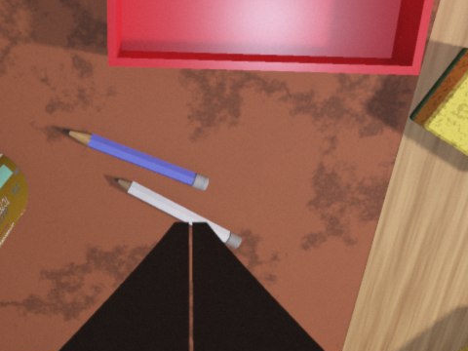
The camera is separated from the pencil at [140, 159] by 35.5 cm.
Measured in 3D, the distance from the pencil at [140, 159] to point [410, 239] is 22.3 cm.
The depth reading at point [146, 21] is 32.6 cm.
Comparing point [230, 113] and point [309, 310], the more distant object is point [309, 310].
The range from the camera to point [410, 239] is 41.6 cm.
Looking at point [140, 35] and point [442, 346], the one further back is point [442, 346].
